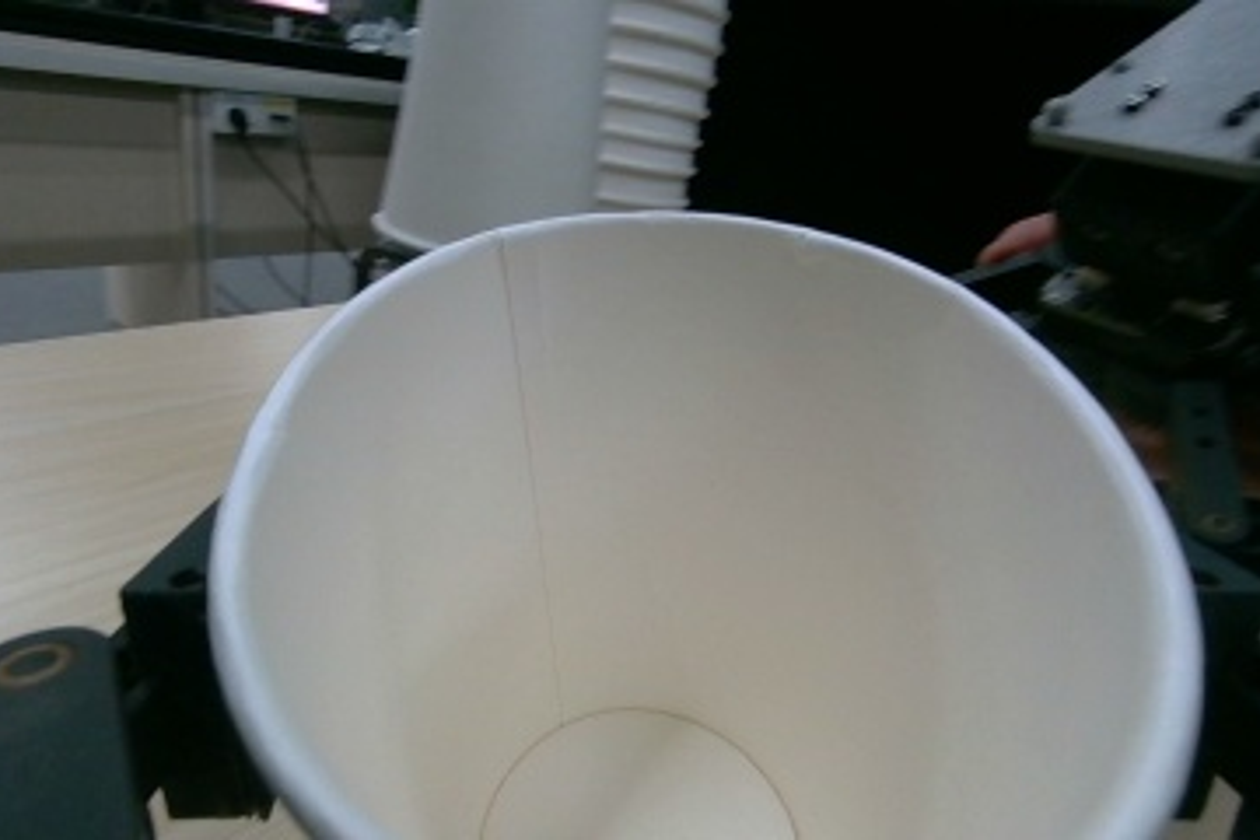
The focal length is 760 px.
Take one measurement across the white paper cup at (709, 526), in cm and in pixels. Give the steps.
Actual size: about 8.0 cm
Endpoints: (218, 526), (1167, 526)
Size in the image = 1167 - 218 = 949 px
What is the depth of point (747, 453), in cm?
11.6
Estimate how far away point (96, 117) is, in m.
1.397
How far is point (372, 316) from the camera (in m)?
0.084
